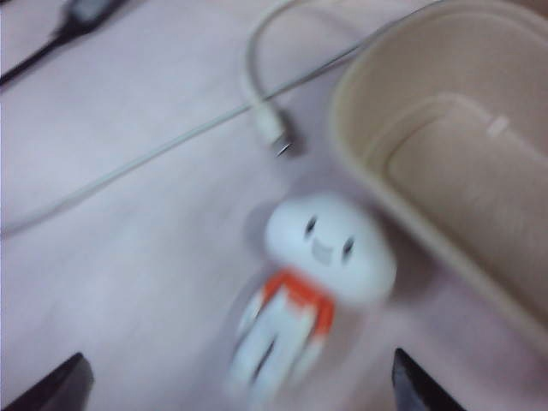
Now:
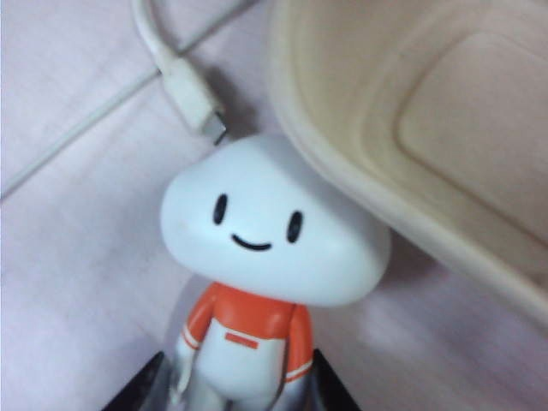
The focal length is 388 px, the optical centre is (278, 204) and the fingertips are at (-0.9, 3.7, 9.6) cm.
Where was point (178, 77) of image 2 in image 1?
[263, 113]
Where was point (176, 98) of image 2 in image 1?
[259, 126]
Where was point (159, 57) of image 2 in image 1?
[253, 100]
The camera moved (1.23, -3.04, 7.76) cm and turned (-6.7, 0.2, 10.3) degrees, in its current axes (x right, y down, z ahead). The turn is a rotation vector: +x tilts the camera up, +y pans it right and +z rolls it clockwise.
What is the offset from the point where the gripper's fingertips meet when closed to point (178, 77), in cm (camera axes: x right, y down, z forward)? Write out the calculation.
Match in image 1: (263, 113)
Lens distortion: small
With the camera's turn undone = (263, 113) rotated by (6.7, -0.2, -10.3) degrees = (240, 68)
Parallax in x = 240 - 178 = 62 px
Pixels from centre = 240 - 278 = -38 px
Depth = (focal length · move right - pixels from centre · move ahead) / parallax = (388 · 1.23 - (-38) · 7.76) / 62 = (477.24 - (-294.88)) / 62 = 772.12 / 62 = 12.5 cm
Right of the camera = (x - centre x) · depth / focal length = (178 - 278) · 12.5 / 388 = -3.2 cm
Down from the camera = (y - centre y) · depth / focal length = (77 - 204) · 12.5 / 388 = -4.1 cm
Offset = (right, down, depth) - fingertips = (-3.2, -4.1, 12.5) - (-0.9, 3.7, 9.6) = (-2.3, -7.8, 2.9) cm
Would closing now pinch that exact spot? no
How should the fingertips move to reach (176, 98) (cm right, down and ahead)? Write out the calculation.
Match in image 1: (259, 126)
Lens distortion: small
With the camera's turn undone = (259, 126) rotated by (6.7, -0.2, -10.3) degrees = (239, 83)
Parallax in x = 239 - 176 = 63 px
Pixels from centre = 239 - 278 = -39 px
Depth = (focal length · move right - pixels from centre · move ahead) / parallax = (388 · 1.23 - (-39) · 7.76) / 63 = (477.24 - (-302.64)) / 63 = 779.88 / 63 = 12.4 cm
Right of the camera = (x - centre x) · depth / focal length = (176 - 278) · 12.4 / 388 = -3.3 cm
Down from the camera = (y - centre y) · depth / focal length = (98 - 204) · 12.4 / 388 = -3.4 cm
Offset = (right, down, depth) - fingertips = (-3.3, -3.4, 12.4) - (-0.9, 3.7, 9.6) = (-2.4, -7.1, 2.8) cm
Would closing now pinch that exact spot? no
